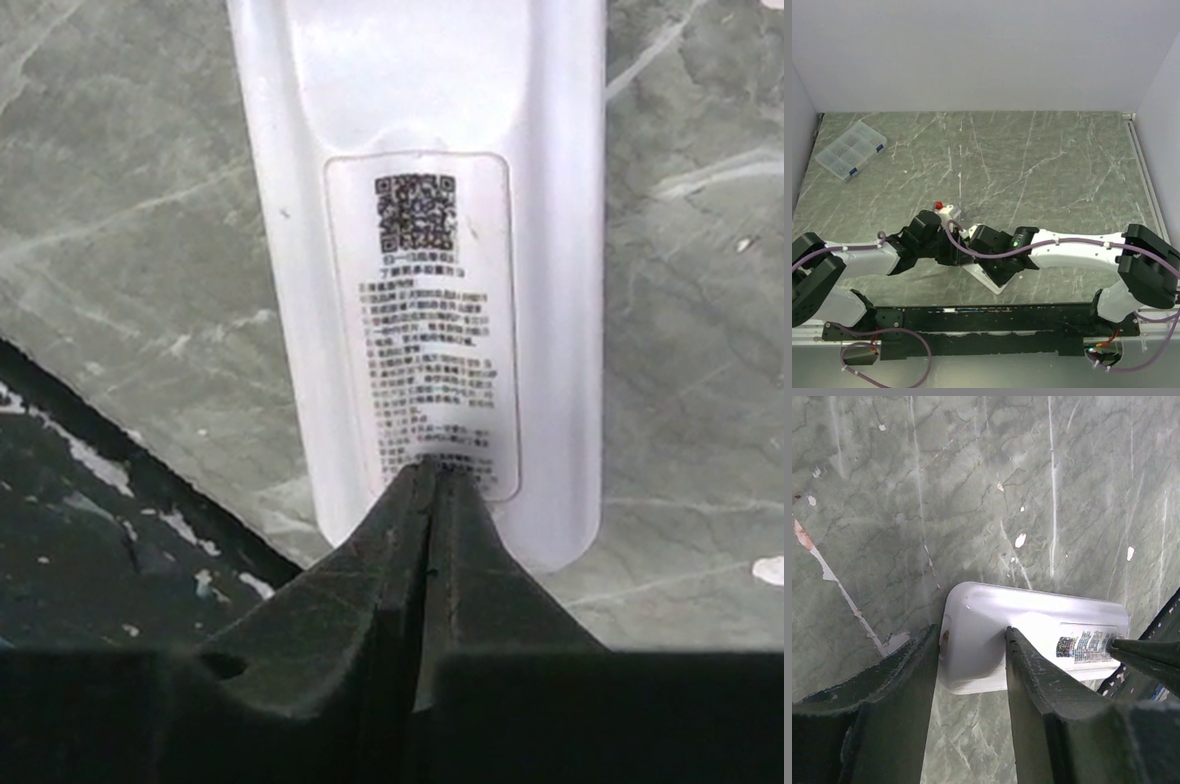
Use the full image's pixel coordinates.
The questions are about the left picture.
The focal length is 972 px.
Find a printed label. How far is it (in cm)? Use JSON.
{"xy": [423, 314], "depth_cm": 13.6}
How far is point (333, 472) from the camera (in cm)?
15.6
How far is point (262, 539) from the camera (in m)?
0.194
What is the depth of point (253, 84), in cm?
12.9
